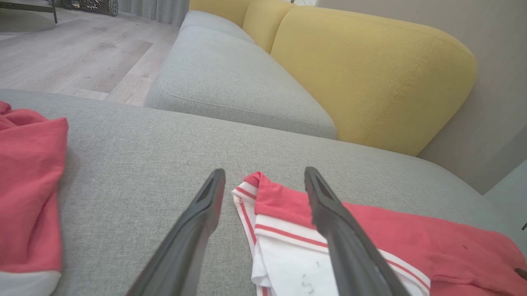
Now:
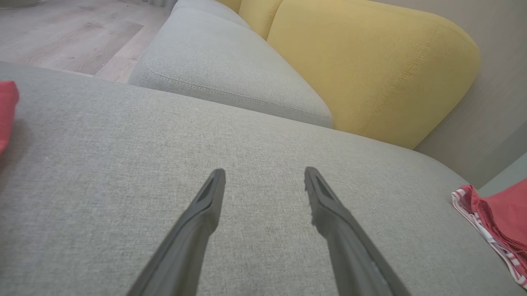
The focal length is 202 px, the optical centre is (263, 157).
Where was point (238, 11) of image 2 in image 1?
[242, 26]
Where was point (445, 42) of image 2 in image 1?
[440, 53]
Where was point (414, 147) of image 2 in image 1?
[417, 154]
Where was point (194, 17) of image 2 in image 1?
[202, 36]
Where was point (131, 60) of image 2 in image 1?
[142, 77]
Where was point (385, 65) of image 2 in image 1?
[383, 77]
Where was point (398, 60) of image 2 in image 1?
[396, 72]
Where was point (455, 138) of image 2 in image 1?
[458, 143]
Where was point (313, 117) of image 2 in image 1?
[317, 128]
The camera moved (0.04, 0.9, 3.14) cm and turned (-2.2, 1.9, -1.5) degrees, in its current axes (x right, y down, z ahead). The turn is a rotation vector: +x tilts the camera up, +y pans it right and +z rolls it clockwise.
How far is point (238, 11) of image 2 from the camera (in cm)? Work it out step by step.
Same point in image 1: (242, 26)
Lens distortion: small
Corrected for the turn = (242, 26) rotated by (2.2, -1.9, 1.5) degrees = (238, 14)
Parallax in y = 14 − 11 = 3 px, too small to triangulate
Depth ≈ 223.7 cm
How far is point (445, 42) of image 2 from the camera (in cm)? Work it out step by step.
Same point in image 1: (440, 53)
Lens distortion: too large to triangulate
Depth ≈ 46.8 cm
